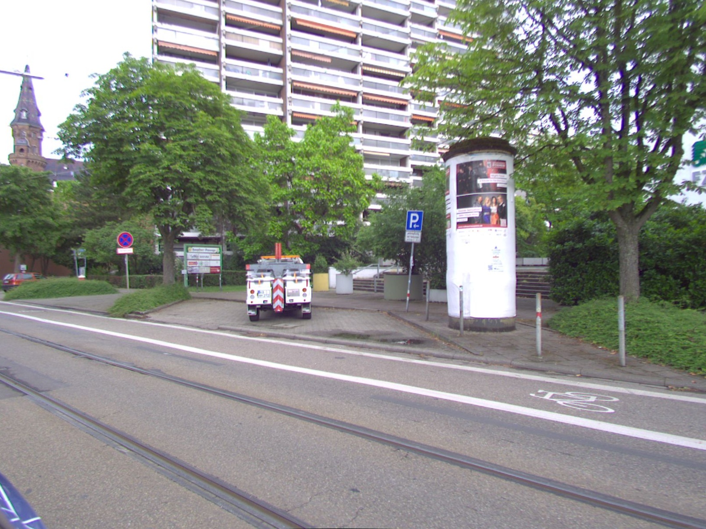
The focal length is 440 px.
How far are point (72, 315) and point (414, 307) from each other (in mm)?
12585

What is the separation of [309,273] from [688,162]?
28.9ft

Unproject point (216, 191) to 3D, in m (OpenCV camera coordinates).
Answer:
(-6.05, -3.15, 19.41)

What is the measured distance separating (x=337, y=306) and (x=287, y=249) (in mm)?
19412

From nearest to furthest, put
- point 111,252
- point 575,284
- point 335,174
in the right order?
point 575,284 → point 335,174 → point 111,252

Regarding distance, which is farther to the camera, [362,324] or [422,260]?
[422,260]

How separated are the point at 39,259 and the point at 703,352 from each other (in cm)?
6798

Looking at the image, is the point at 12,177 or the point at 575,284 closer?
the point at 575,284

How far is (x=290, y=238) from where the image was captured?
32.6 meters

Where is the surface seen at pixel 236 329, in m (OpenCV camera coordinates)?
(-3.08, 1.66, 11.59)

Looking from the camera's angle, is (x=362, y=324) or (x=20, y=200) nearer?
(x=362, y=324)

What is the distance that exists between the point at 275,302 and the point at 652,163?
9528mm

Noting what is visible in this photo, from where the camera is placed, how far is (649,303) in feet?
27.8

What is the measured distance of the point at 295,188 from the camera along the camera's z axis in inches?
1358

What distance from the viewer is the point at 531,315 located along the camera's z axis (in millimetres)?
12588

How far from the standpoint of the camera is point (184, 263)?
3436cm

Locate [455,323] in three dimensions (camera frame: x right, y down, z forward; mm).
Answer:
(2329, 1307, 10123)

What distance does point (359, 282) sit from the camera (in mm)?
27567

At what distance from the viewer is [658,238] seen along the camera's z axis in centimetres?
1207

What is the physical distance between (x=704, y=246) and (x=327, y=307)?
11.0 metres

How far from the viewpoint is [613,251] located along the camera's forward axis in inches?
493

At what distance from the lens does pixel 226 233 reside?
3138cm

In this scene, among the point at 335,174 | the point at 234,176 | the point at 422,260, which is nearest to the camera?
the point at 422,260
